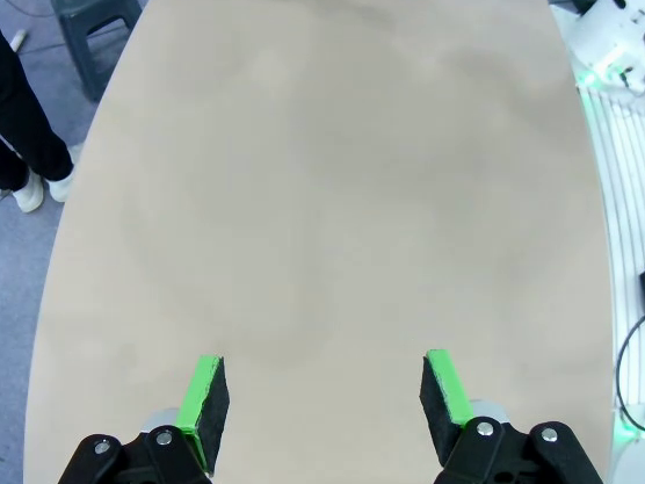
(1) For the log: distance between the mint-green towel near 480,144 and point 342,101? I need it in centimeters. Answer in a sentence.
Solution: I can't answer that: there isn't a mint-green towel in the photo.
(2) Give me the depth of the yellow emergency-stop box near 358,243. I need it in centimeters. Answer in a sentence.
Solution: I can't spot any yellow emergency-stop box.
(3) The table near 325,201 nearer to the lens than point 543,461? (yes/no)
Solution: No
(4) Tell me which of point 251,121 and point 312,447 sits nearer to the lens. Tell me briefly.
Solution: Looks like point 312,447.
